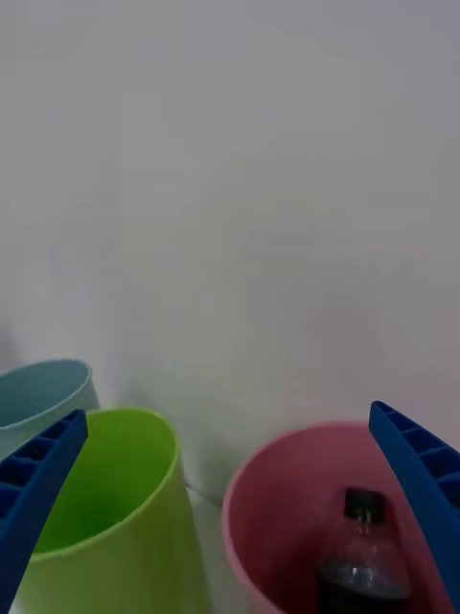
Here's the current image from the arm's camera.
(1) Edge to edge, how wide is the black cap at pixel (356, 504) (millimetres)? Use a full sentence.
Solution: For the black cap at pixel (356, 504), the width is 29 millimetres.
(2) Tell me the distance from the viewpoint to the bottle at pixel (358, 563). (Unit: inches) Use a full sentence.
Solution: Relative to the camera, the bottle at pixel (358, 563) sits at a depth of 11 inches.
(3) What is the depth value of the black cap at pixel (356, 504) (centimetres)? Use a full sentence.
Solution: Relative to the camera, the black cap at pixel (356, 504) sits at a depth of 29 centimetres.
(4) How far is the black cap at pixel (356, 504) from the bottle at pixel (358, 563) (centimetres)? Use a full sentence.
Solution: As the crow flies, the black cap at pixel (356, 504) to the bottle at pixel (358, 563) is 4 centimetres.
